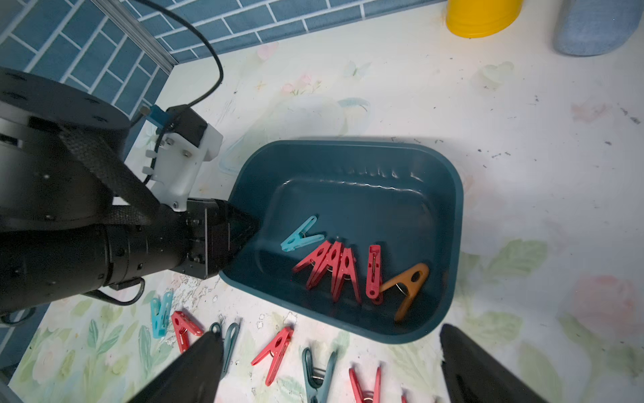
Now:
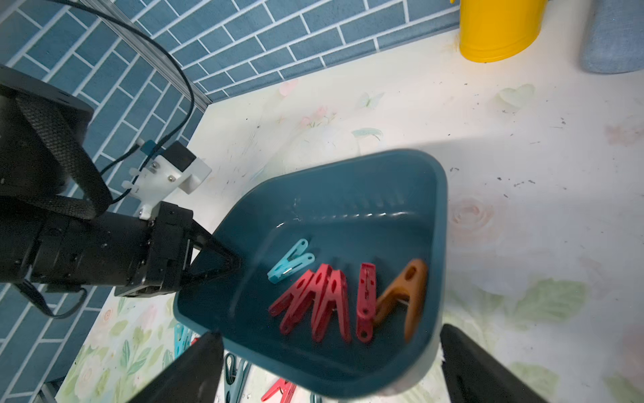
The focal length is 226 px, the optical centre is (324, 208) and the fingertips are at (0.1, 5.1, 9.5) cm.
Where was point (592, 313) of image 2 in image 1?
[552, 266]
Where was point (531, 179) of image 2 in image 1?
[507, 151]
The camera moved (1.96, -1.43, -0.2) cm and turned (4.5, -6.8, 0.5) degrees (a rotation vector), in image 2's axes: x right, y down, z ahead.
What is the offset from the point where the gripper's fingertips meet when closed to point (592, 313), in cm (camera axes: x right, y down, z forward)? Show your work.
In image 1: (552, 266)
Lens distortion: small
With the camera's turn undone = (552, 266) rotated by (-4.5, 6.8, -0.5) degrees = (622, 293)
Disparity in x = 622 − 592 = 30 px
Pixels from centre = 622 − 324 = 298 px
Depth = (focal length × move right − pixels from centre × move ahead) / disparity = (226 × 1.96 − 298 × (-0.2)) / 30 = (442.96 − (-59.6)) / 30 = 502.56 / 30 = 16.8 cm
Right of the camera ≈ 20.0 cm
Down from the camera ≈ 7.3 cm
Offset = (right, down, depth) − fingertips = (20.0, 7.3, 16.8) − (0.1, 5.1, 9.5) = (19.9, 2.2, 7.3) cm
Would closing now pinch that exact spot? no
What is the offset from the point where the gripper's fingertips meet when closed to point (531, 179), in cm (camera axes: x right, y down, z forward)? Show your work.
In image 1: (507, 151)
Lens distortion: small
With the camera's turn undone = (507, 151) rotated by (-4.5, 6.8, -0.5) degrees = (552, 162)
Disparity in x = 552 − 531 = 21 px
Pixels from centre = 552 − 324 = 228 px
Depth = (focal length × move right − pixels from centre × move ahead) / disparity = (226 × 1.96 − 228 × (-0.2)) / 21 = (442.96 − (-45.6)) / 21 = 488.56 / 21 = 23.3 cm
Right of the camera ≈ 21.3 cm
Down from the camera ≈ -2.8 cm
Offset = (right, down, depth) − fingertips = (21.3, -2.8, 23.3) − (0.1, 5.1, 9.5) = (21.2, -7.9, 13.8) cm
Would closing now pinch that exact spot? no
